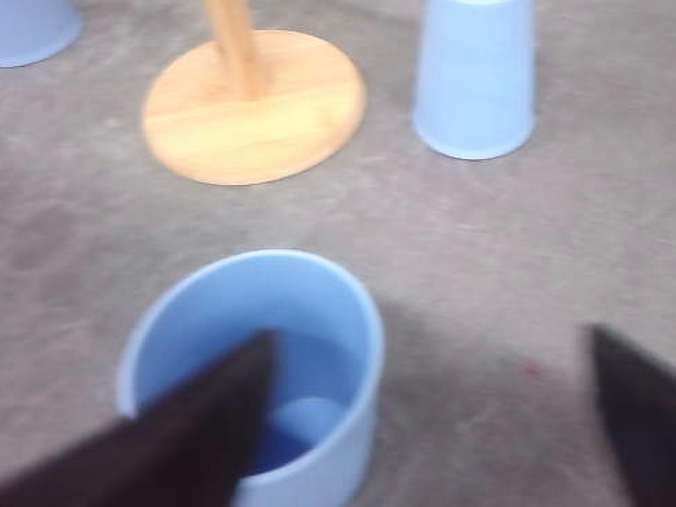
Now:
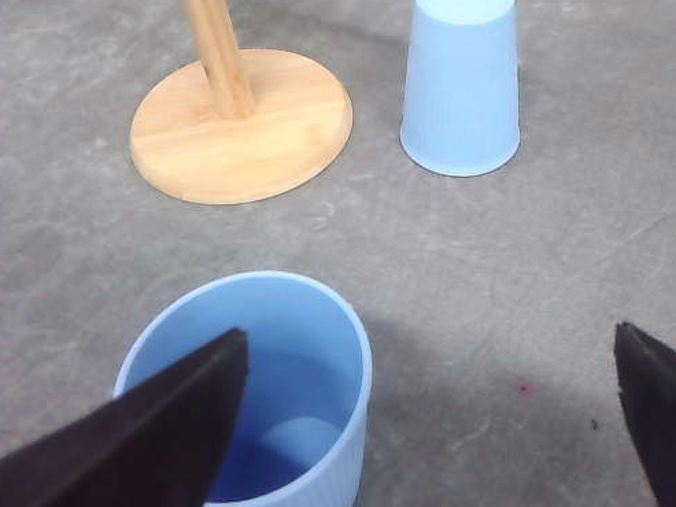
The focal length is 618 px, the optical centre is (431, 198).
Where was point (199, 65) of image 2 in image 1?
[212, 45]
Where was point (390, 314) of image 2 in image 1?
[400, 296]
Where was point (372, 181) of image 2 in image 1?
[383, 163]
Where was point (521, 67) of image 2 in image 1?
[535, 50]
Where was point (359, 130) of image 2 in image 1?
[371, 113]
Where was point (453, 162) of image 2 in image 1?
[464, 145]
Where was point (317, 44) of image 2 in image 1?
[329, 25]
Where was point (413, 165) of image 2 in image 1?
[425, 147]
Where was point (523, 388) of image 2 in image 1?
[532, 371]
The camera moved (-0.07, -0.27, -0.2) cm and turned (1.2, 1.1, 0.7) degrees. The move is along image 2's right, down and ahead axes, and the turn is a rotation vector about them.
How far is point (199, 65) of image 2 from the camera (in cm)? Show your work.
In image 1: (212, 45)
Lens distortion: small
Without the rotation = (212, 45) rotated by (-1.2, -1.1, -0.7) degrees = (198, 60)
Shift in y = 60 − 65 = -5 px, too small to triangulate
Depth by eye ≈ 46.4 cm
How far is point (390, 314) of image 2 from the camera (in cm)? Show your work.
In image 1: (400, 296)
Lens distortion: small
Without the rotation = (400, 296) rotated by (-1.2, -1.1, -0.7) degrees = (389, 310)
Shift in y = 310 − 314 = -4 px, too small to triangulate
Depth by eye ≈ 34.1 cm
